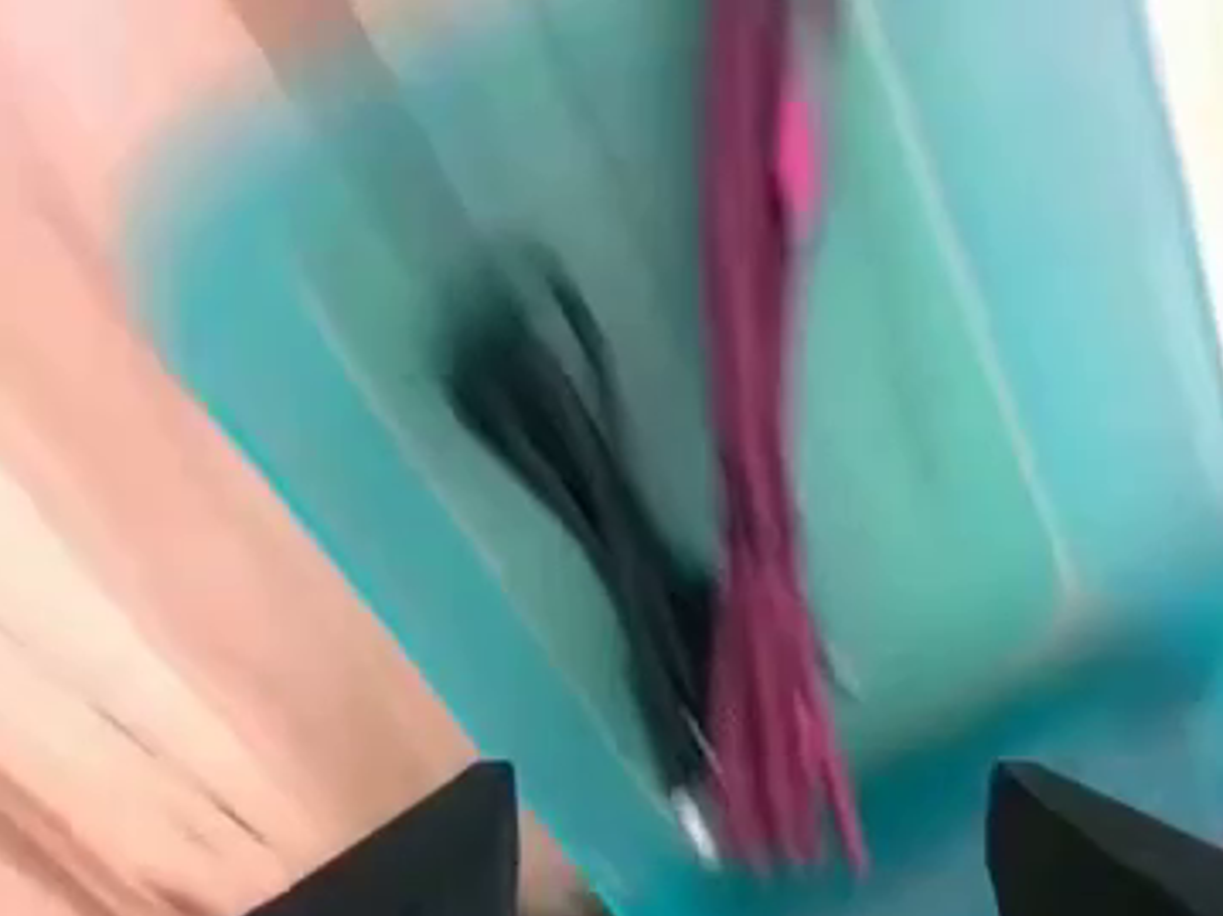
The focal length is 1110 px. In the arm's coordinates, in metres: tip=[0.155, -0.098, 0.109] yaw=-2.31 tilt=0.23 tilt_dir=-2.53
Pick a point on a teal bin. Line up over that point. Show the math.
Teal bin: pixel (1037, 543)
Spot straight below the gripper: (586, 475)
Offset right in the picture: about 0.105 m
Offset up in the picture: about -0.025 m
Picture right, in the arm's axes = (cos(yaw), sin(yaw)) = (cos(-2.31), sin(-2.31)) = (-0.674, -0.739)
Picture up, in the arm's axes = (-sin(yaw), cos(yaw)) = (0.739, -0.674)
Move = offset right * picture right + offset up * picture up = 0.105 * (-0.674, -0.739) + (-0.025) * (0.739, -0.674) = (-0.089, -0.061) m
Target = tip + move = (0.155, -0.098) + (-0.089, -0.061) = (0.066, -0.159) m
Distance to move = sqrt((-0.089)^2 + (-0.061)^2) = 0.108 m
Lined up before the move (within 0.02 m)? 0.108 >= 0.02, so no
